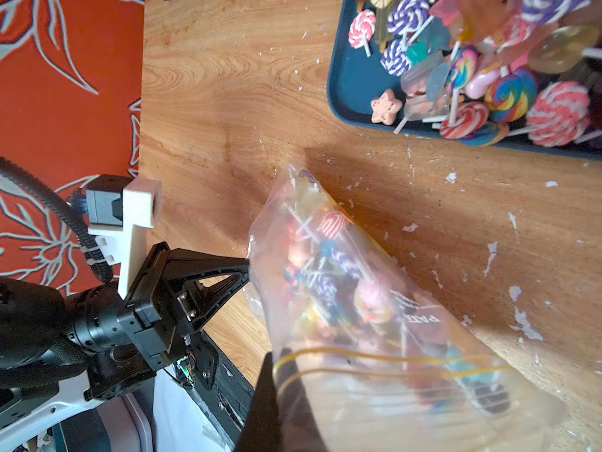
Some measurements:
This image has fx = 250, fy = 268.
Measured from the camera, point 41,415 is 29.5 centimeters away.
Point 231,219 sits 35.5 centimeters from the camera.
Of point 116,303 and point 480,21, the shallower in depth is point 480,21.
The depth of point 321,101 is 25.2 centimeters.
